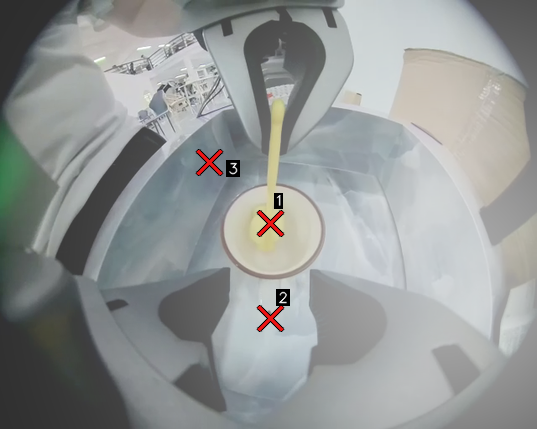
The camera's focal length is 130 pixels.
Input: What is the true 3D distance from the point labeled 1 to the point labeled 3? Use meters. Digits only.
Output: 0.160
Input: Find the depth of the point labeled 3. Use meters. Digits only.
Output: 0.190
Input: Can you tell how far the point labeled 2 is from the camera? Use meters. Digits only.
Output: 0.128
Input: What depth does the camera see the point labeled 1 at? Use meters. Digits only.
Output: 0.102
